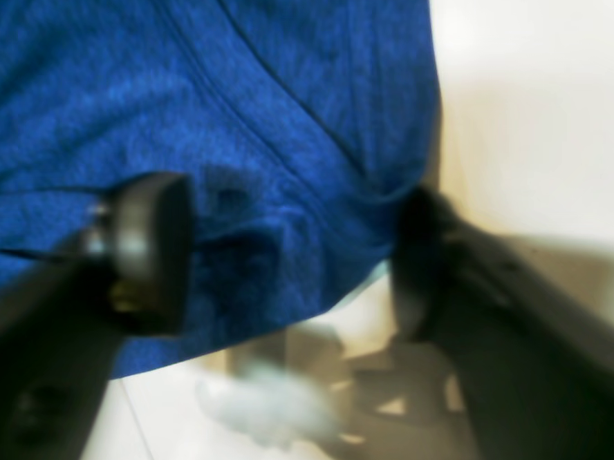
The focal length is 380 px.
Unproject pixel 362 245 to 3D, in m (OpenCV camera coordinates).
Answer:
(0.015, 0.004, 0.107)

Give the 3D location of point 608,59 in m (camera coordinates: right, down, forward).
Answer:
(0.073, -0.042, 0.096)

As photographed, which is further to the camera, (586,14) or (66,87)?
(66,87)

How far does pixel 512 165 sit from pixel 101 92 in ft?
0.424

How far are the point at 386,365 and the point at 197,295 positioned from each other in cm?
6.6

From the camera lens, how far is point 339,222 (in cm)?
10.6

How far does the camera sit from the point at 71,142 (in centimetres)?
12.9

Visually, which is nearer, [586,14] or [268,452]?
[586,14]

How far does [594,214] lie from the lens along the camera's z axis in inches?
4.03

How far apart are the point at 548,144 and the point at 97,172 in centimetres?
13.9

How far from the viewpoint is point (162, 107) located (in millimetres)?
121

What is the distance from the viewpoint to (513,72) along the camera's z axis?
3.99 inches

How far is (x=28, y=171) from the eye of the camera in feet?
0.440

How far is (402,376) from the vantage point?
0.406 feet

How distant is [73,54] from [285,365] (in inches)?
5.16

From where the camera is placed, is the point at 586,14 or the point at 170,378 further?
the point at 170,378

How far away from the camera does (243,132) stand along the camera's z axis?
113mm

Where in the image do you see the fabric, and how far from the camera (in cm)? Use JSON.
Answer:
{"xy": [153, 125], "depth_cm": 12.2}
